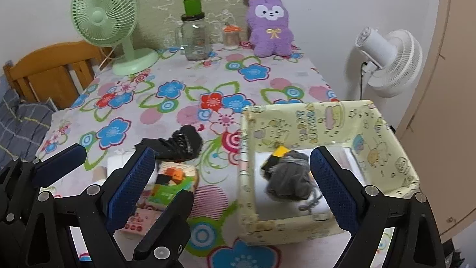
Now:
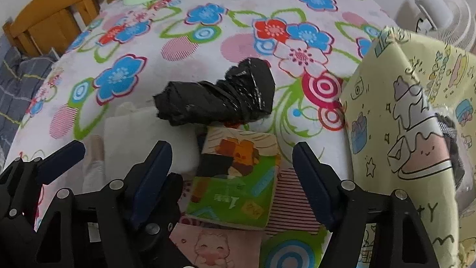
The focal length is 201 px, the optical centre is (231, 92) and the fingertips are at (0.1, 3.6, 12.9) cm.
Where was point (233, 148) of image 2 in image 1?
[173, 171]
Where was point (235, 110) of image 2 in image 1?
[175, 154]
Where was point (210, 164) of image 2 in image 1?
[161, 178]
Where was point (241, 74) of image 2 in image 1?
[180, 134]
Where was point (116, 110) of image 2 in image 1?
[113, 153]
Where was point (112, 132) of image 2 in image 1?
[112, 164]
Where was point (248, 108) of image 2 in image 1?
[183, 153]
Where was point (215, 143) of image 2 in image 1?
[164, 169]
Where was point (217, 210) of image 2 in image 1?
[162, 199]
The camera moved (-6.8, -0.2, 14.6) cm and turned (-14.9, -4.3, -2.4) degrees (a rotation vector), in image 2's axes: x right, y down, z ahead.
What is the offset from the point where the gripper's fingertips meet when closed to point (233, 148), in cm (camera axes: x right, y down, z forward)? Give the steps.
Match in image 1: (173, 171)
Lens distortion: too large to triangulate
Depth by eye ≈ 14.3 cm
Right of the camera = (x − centre x) × depth / focal length = (233 − 231) × 14.3 / 201 = 0.1 cm
Down from the camera = (y − centre y) × depth / focal length = (148 − 92) × 14.3 / 201 = 4.0 cm
From the fingertips = (right, down, depth) − fingertips = (0.1, 4.0, 14.3) − (0.1, 3.6, 12.9) = (0.0, 0.4, 1.4) cm
Between the fingers? maybe
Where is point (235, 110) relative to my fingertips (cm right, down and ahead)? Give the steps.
Match in image 1: (175, 154)
Lens distortion: too large to triangulate
Depth by eye ≈ 15.7 cm
Right of the camera = (x − centre x) × depth / focal length = (235 − 231) × 15.7 / 201 = 0.3 cm
Down from the camera = (y − centre y) × depth / focal length = (110 − 92) × 15.7 / 201 = 1.4 cm
From the fingertips = (right, down, depth) − fingertips = (0.3, 1.4, 15.7) − (0.1, 3.6, 12.9) = (0.2, -2.2, 2.8) cm
Between the fingers? no
